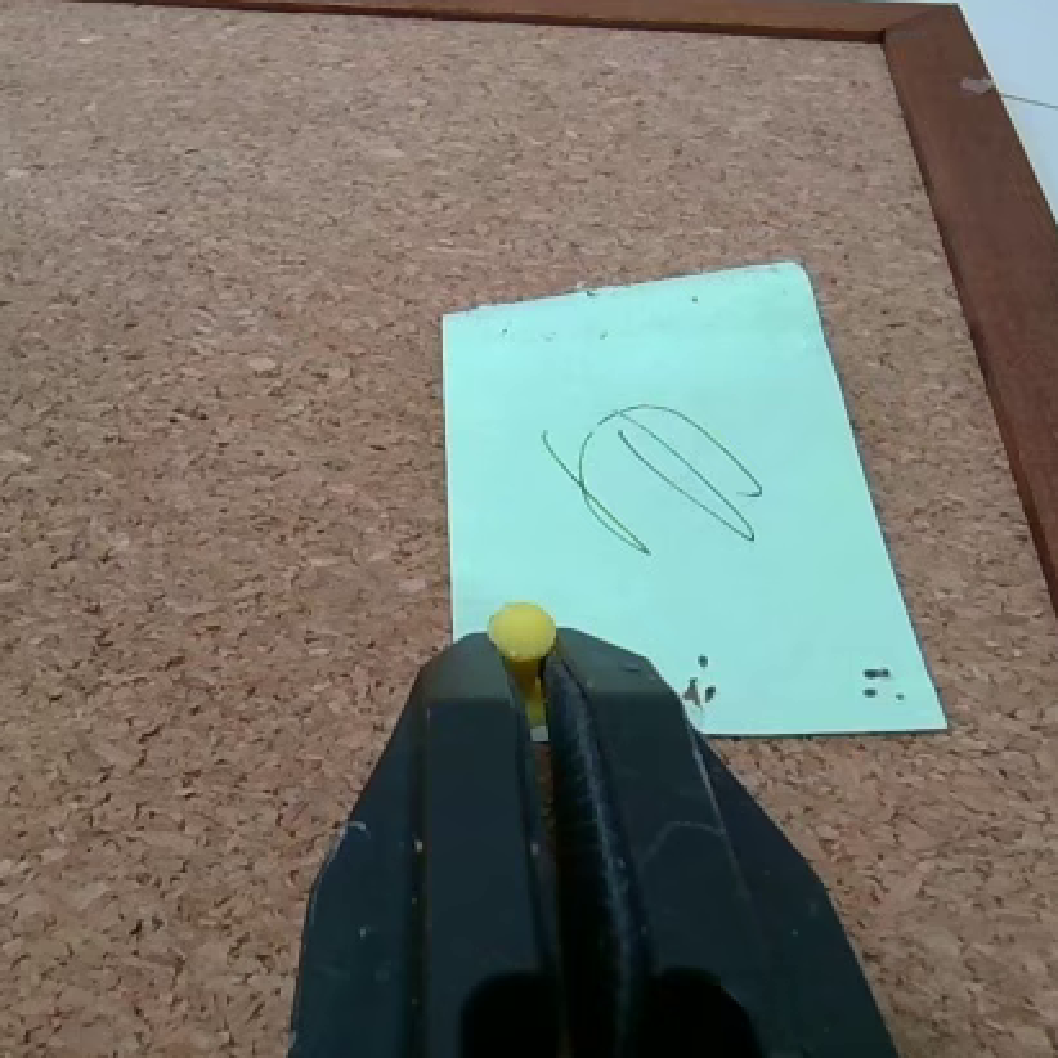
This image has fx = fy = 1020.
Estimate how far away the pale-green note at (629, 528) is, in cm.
12.4
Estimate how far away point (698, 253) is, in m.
0.159
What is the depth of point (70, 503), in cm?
12.4
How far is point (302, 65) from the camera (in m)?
0.205
